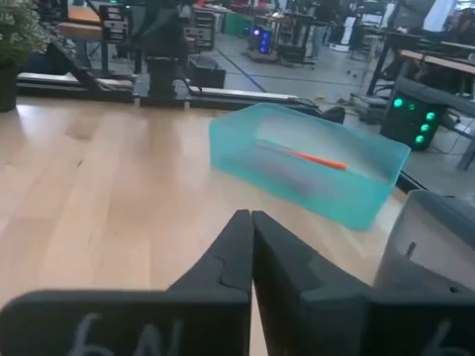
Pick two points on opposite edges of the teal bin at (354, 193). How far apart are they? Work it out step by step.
Physical size: about 25.9 cm
Opposite edges: (220, 117), (390, 192)
Apparent size = sqrt((390 - 220)^2 + (192 - 117)^2) = 186 px
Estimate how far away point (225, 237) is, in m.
0.084
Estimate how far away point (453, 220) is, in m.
0.310
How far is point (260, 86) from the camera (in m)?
4.402
